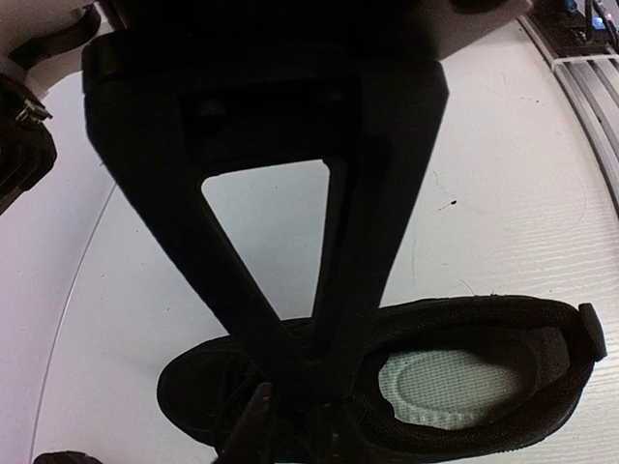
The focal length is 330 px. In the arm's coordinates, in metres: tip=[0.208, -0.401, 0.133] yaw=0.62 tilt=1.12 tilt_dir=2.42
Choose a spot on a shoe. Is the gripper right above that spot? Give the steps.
Shoe: pixel (465, 377)
Spot straight below the gripper: (390, 409)
Gap right in the picture: about 0.050 m
Gap up in the picture: about 0.007 m
Picture right, in the arm's axes = (cos(yaw), sin(yaw)) = (cos(0.62), sin(0.62)) = (0.814, 0.581)
Picture up, in the arm's axes = (-sin(yaw), cos(yaw)) = (-0.581, 0.814)
Move = gap right * picture right + gap up * picture up = 0.050 * (0.814, 0.581) + 0.007 * (-0.581, 0.814) = (0.037, 0.035) m
Target = tip + move = (0.208, -0.401) + (0.037, 0.035) = (0.245, -0.366) m
Distance to move = sqrt(0.037^2 + 0.035^2) = 0.051 m
Lined up (within 0.02 m)? 0.051 >= 0.02, so no
